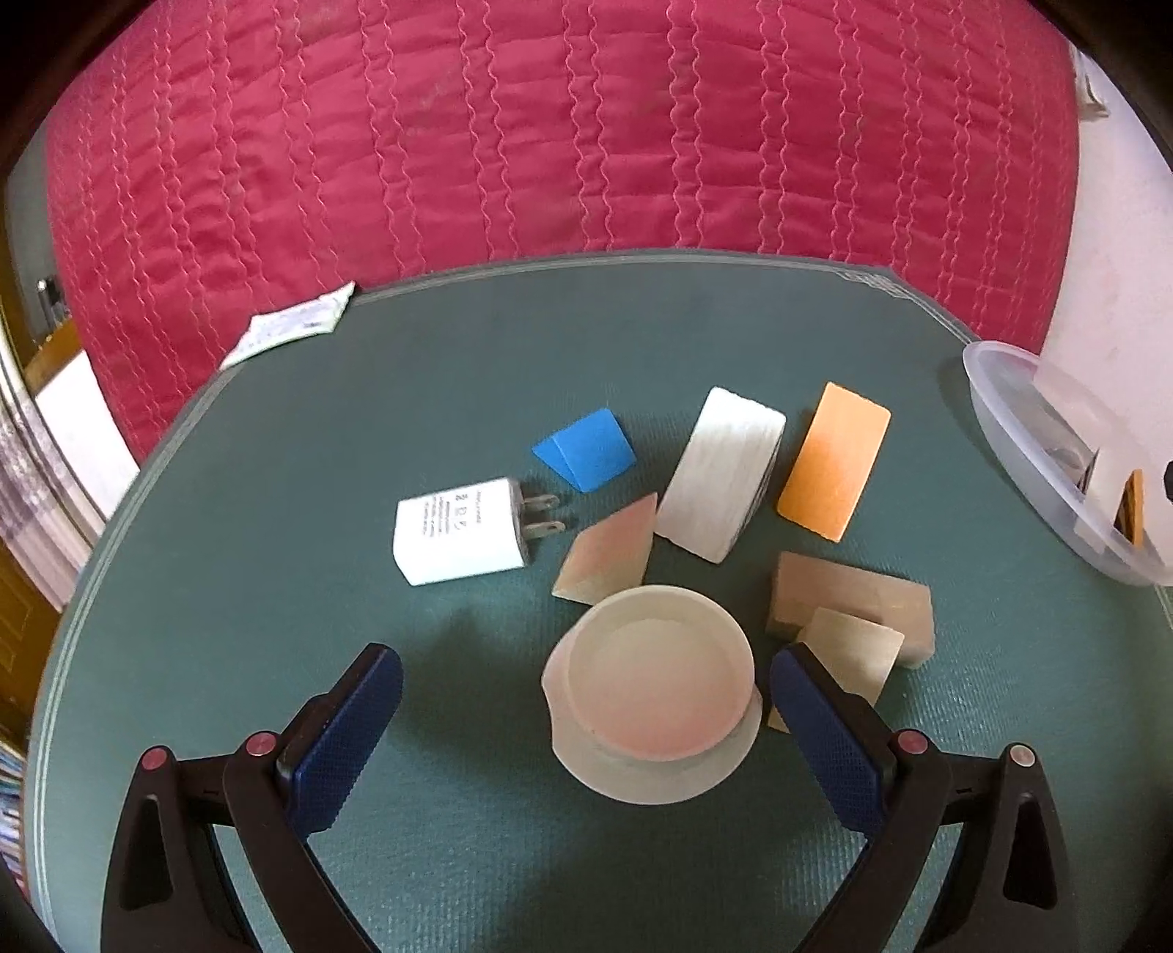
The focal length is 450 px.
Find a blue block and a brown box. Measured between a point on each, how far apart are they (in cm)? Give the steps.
Blue block: at (588, 451), depth: about 18.1 cm
Brown box: at (808, 583), depth: about 13.1 cm
Gap in the image plane: about 8.4 cm
Depth gap = 18.1 - 13.1 = 5.0 cm
Distance = sqrt(gap in the image plane^2 + depth gap^2) = sqrt(8.4^2 + 5.0^2) = 9.8 cm
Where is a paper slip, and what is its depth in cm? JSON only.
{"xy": [307, 319], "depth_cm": 36.3}
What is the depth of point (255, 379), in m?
0.301
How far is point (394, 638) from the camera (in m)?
0.141
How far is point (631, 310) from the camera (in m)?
0.306
